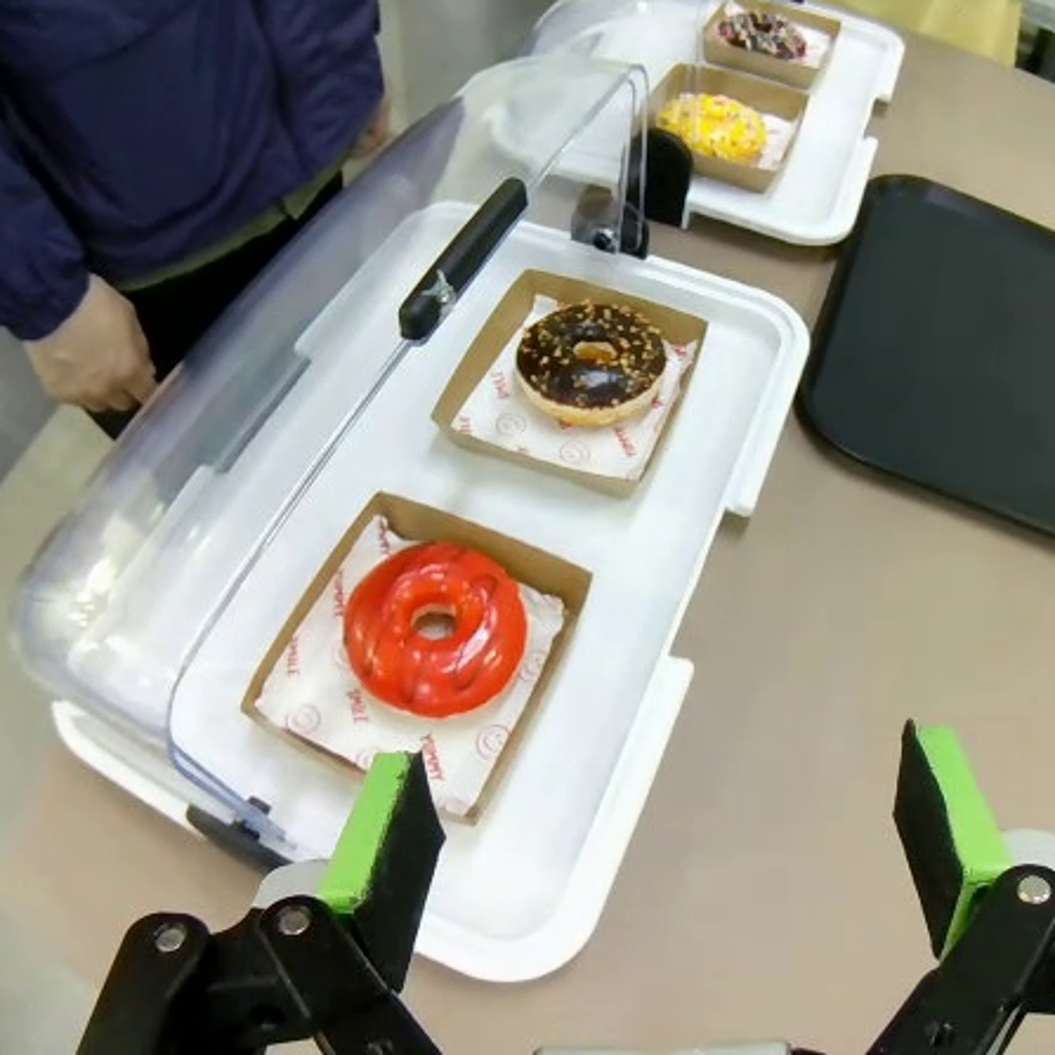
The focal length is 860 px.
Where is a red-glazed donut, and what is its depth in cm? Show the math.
Pixel: (423, 676)
Endpoints: (345, 630), (525, 630)
Size in pixels = 525 − 345 = 180 px
Actual size ≈ 8.9 cm
Distance = focal length × actual size ÷ size in pixels = 860 × 8.9 ÷ 180 = 42.5 cm
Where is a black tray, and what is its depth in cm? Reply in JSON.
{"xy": [973, 357], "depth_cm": 59.1}
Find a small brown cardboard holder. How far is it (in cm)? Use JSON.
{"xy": [414, 522], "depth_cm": 45.5}
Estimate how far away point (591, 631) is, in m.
0.450
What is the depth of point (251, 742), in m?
0.402
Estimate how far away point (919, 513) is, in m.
0.511
